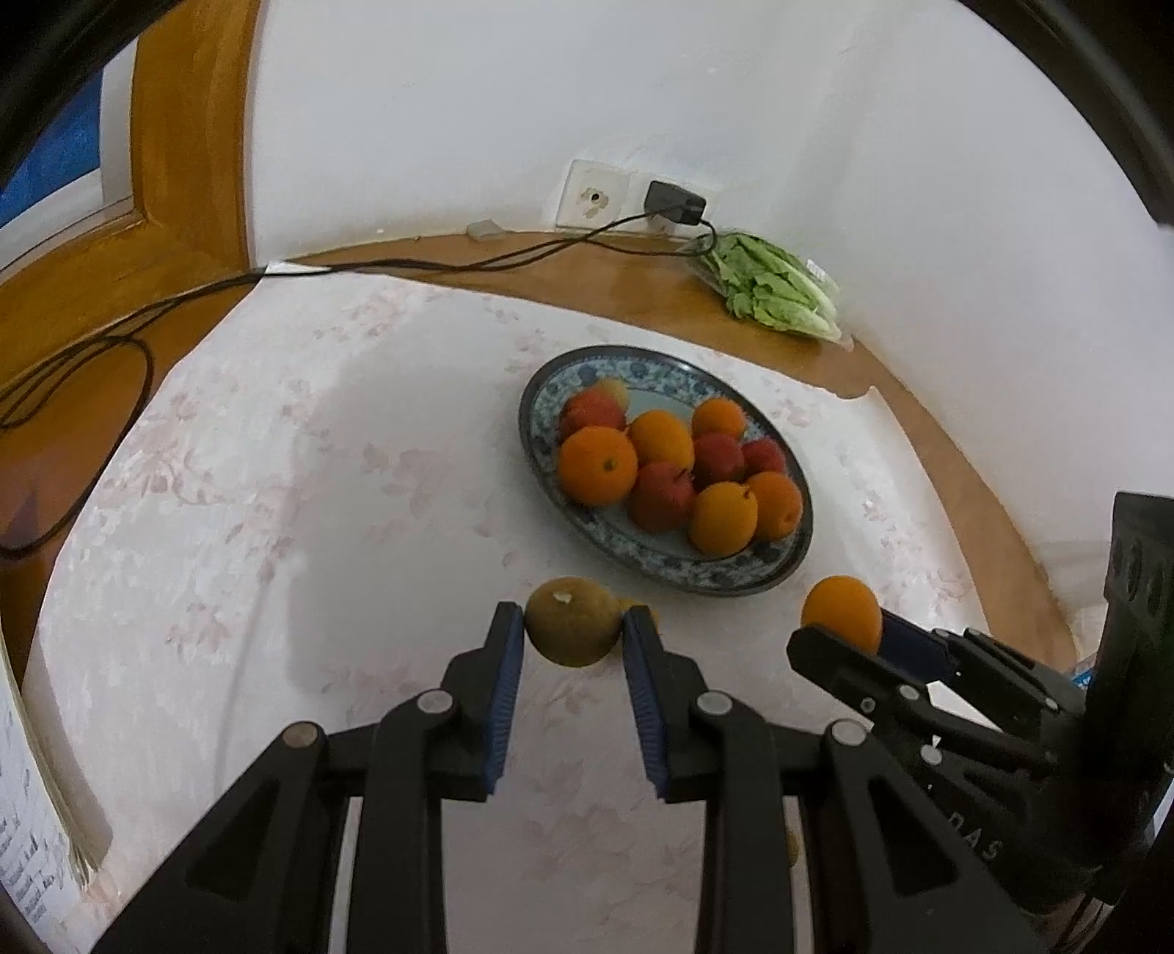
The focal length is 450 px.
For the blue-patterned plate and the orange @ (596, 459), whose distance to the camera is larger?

the blue-patterned plate

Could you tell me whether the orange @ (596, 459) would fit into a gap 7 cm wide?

yes

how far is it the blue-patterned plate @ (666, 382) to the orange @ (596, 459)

~12.7 cm

